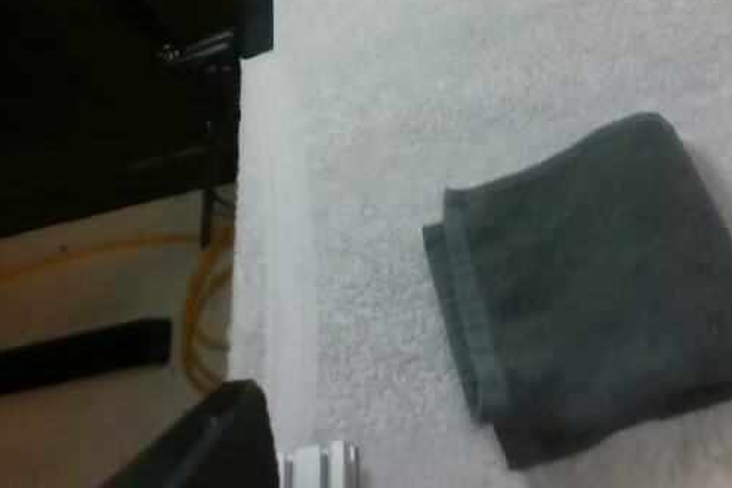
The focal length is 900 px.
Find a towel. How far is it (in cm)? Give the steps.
Pixel: (602, 311)
Edges: (450, 342), (731, 239)
Apparent size = √((731 − 450)² + (342 − 239)²) = 299 px
Physical size ≈ 14.5 cm
Distance from the camera = focal length × physical size / apparent size = 900 × 14.5 / 299 = 43.6 cm
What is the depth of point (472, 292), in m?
0.455
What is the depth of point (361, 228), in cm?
53.2
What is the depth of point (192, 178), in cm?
167.9
